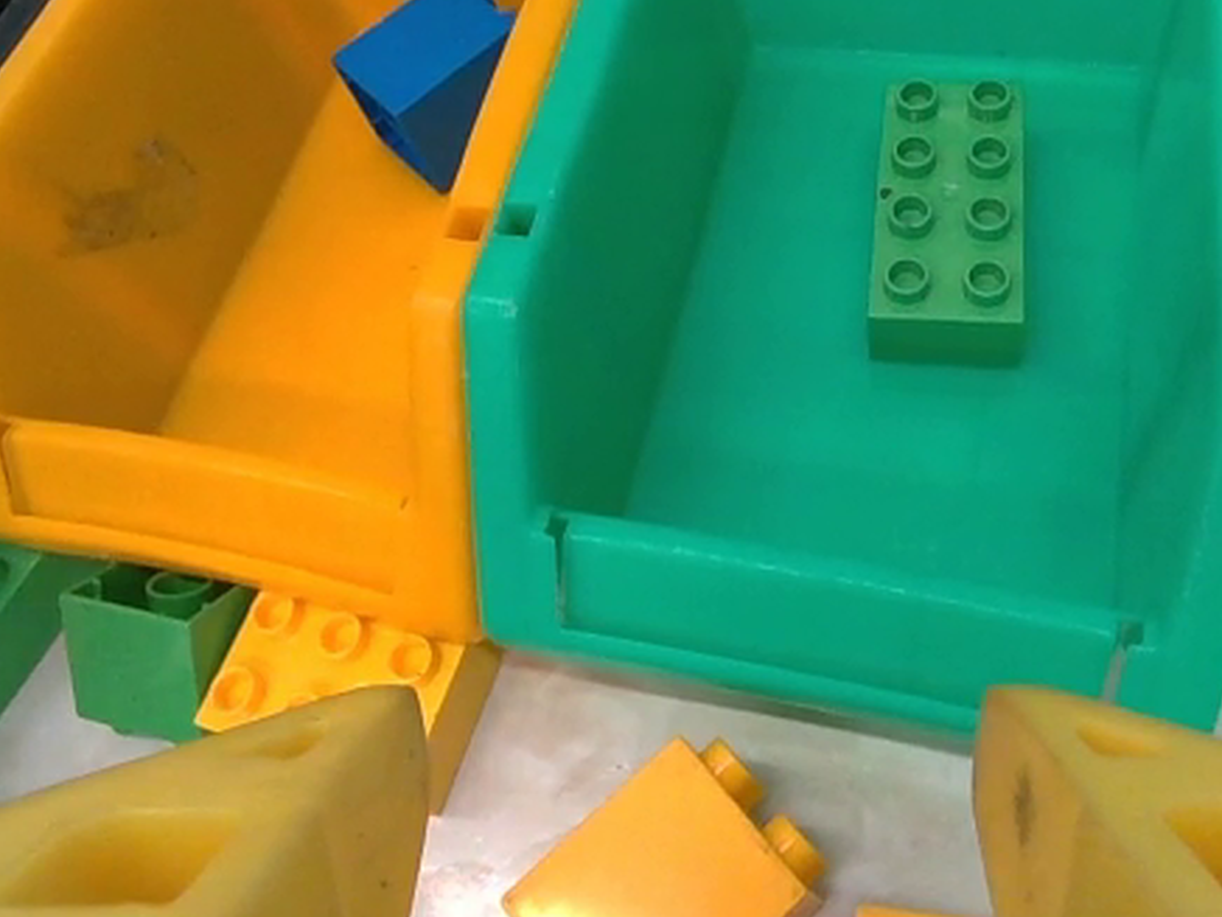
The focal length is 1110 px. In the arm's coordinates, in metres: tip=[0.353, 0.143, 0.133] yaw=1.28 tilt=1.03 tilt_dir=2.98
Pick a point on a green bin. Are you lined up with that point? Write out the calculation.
Green bin: pixel (920, 598)
Where the gripper would land, going straight down: (823, 873)
Offset right in the image ≈ 0.019 m
Offset up in the image ≈ 0.037 m
Image right, in the arm's axes = (cos(yaw), sin(yaw)) = (cos(1.28), sin(1.28)) = (0.287, 0.958)
Image up, in the arm's axes = (-sin(yaw), cos(yaw)) = (-0.958, 0.287)
Move = offset right × image right + offset up × image up = 0.019 × (0.287, 0.958) + 0.037 × (-0.958, 0.287) = (-0.030, 0.029) m
Goal = tip + move = (0.353, 0.143) + (-0.030, 0.029) = (0.323, 0.172) m
Distance to move = √((-0.030)² + 0.029²) = 0.042 m
Lined up (within 0.02 m)? 0.042 ≥ 0.02, so no
